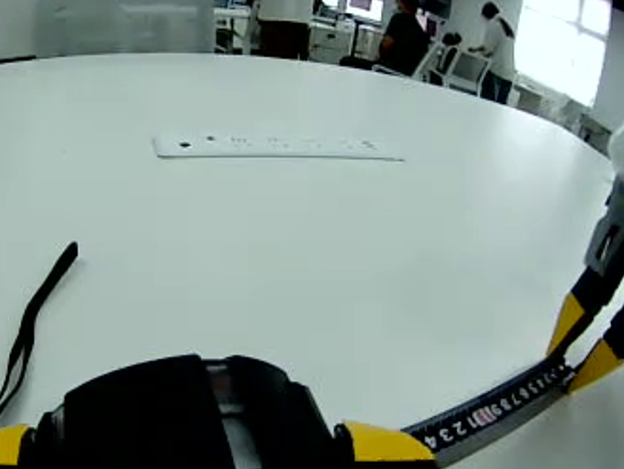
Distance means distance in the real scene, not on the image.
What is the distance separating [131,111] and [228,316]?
0.368 m

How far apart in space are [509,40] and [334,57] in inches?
95.45

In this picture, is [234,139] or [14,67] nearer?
[234,139]

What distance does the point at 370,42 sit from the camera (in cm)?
353.8

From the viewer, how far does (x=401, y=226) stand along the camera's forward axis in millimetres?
349

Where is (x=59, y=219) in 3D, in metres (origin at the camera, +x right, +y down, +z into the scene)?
(-0.179, -0.012, 0.247)

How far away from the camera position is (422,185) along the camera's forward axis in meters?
0.444

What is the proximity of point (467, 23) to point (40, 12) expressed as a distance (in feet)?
23.057

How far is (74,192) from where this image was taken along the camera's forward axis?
0.917 ft

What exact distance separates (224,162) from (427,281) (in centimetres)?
21.8

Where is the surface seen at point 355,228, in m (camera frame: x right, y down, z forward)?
(0.036, -0.005, 0.327)

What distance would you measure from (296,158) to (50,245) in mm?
269

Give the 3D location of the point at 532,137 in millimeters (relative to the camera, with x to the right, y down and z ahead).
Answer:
(625, -260, 970)

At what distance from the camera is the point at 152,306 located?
0.676 feet

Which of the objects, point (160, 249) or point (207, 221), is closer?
point (160, 249)

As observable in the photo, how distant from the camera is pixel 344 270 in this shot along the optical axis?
277 mm

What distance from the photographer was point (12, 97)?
45.6 cm

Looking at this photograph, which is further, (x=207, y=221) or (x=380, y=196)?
(x=380, y=196)

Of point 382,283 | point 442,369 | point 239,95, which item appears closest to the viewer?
point 442,369

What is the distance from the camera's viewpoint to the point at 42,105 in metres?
0.440

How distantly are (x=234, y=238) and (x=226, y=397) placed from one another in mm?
199

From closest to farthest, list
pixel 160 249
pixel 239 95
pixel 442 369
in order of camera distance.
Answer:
pixel 442 369 < pixel 160 249 < pixel 239 95

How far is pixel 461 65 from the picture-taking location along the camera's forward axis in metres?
4.102
